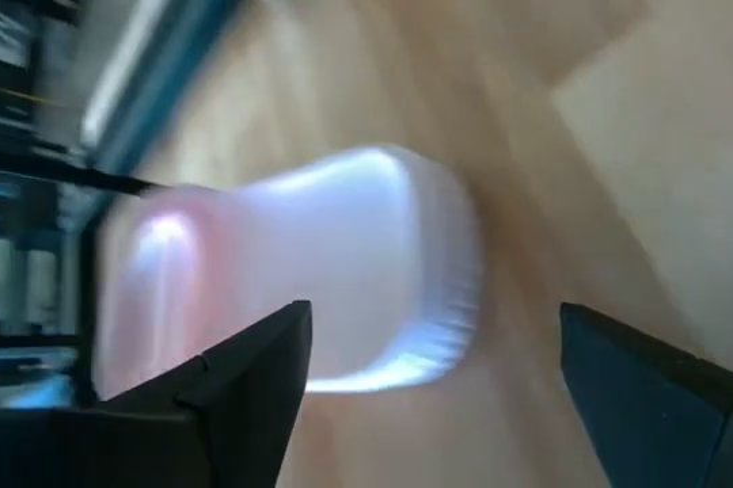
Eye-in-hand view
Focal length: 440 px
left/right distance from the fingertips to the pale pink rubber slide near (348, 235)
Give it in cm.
left: 3.0 cm
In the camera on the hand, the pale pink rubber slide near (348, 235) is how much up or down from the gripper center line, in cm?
up: 0.5 cm
